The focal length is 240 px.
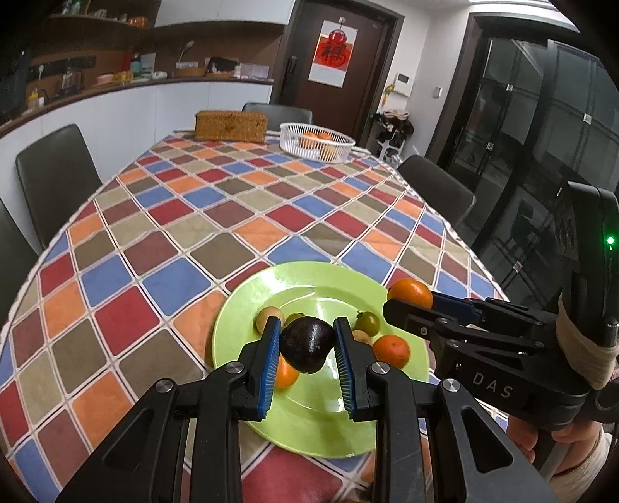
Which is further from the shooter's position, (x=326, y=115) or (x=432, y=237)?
(x=326, y=115)

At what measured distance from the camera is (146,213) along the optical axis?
1.094ft

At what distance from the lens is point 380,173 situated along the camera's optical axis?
766 millimetres

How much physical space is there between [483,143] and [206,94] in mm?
2011

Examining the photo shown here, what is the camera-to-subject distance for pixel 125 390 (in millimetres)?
144

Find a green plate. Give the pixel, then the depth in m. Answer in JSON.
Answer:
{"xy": [310, 422], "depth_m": 0.162}

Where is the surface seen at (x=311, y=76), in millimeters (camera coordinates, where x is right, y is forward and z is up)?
(45, 1688, 1708)

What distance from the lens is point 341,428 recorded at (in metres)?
0.16

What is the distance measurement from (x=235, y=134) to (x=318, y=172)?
34.2 cm

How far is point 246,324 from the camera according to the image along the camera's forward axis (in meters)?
0.22

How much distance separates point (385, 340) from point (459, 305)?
0.286 feet

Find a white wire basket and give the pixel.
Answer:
[316,141]

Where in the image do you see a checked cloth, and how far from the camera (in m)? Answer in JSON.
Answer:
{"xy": [217, 217], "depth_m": 0.363}

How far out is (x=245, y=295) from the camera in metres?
0.24

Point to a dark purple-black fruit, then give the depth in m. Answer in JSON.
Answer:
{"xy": [308, 344], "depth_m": 0.103}

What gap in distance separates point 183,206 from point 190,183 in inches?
3.96

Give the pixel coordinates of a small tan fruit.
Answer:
[267, 315]

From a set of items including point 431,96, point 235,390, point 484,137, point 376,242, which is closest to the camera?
point 235,390

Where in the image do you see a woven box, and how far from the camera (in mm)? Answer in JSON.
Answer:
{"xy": [231, 126], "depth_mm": 677}

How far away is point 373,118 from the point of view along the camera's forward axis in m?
1.85

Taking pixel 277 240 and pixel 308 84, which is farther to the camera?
pixel 308 84

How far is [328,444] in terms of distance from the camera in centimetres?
14.4

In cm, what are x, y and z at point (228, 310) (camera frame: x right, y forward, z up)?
(-7.6, 21.8, -4.6)
